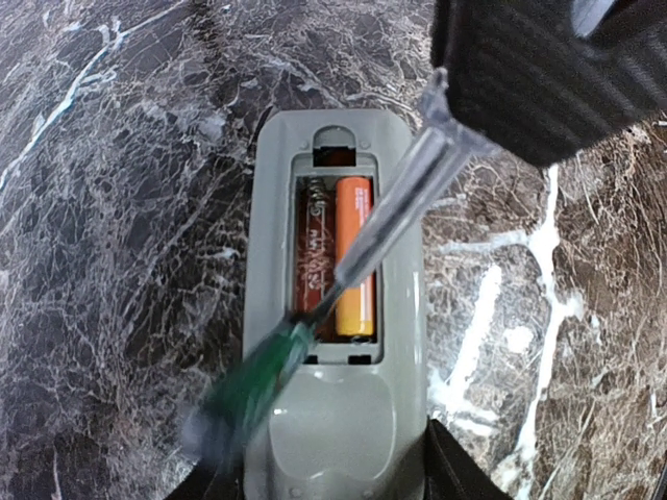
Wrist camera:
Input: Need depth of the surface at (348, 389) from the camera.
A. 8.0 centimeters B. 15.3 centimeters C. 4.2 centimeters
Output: A. 8.0 centimeters
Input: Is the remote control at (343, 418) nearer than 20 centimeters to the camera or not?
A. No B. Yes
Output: B. Yes
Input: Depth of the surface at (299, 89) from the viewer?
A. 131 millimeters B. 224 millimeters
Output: A. 131 millimeters
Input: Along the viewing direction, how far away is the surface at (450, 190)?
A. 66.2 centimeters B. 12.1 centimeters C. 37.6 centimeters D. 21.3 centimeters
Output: B. 12.1 centimeters
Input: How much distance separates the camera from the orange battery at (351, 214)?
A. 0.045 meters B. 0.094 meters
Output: B. 0.094 meters
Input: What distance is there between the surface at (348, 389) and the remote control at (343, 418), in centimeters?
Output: 0.7 centimeters
